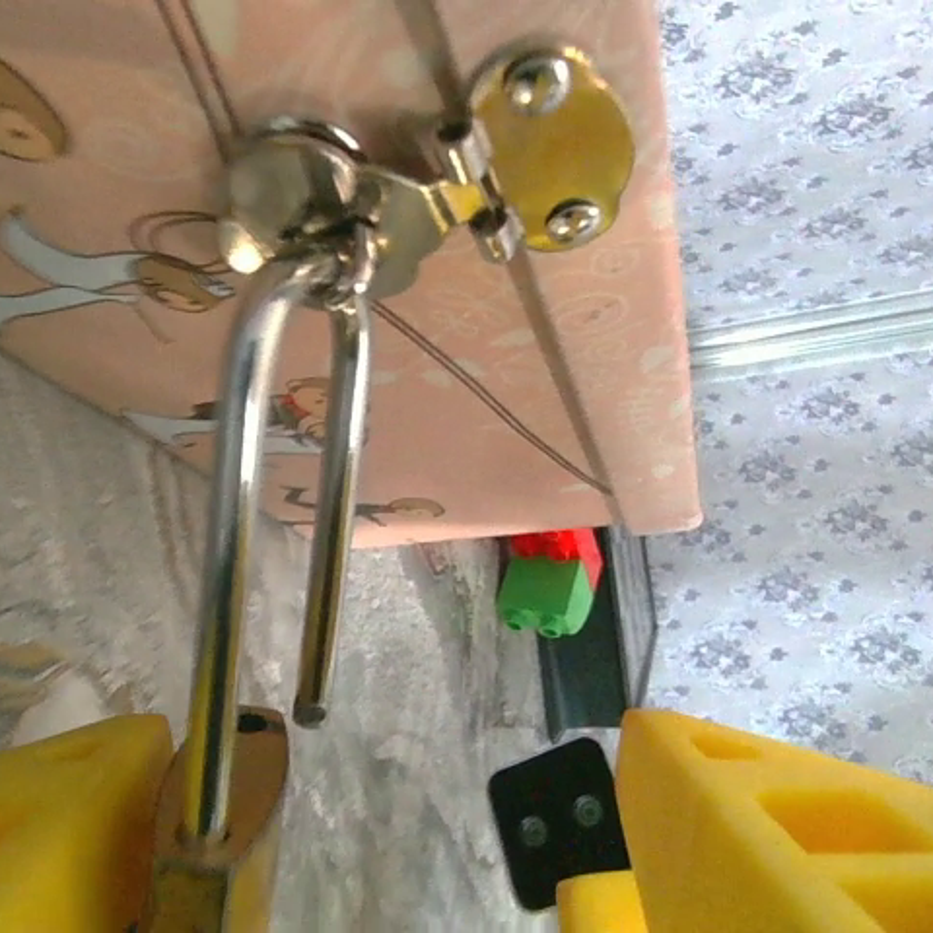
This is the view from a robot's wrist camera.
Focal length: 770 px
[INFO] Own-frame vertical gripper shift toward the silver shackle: up
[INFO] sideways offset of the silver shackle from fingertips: left 6 mm
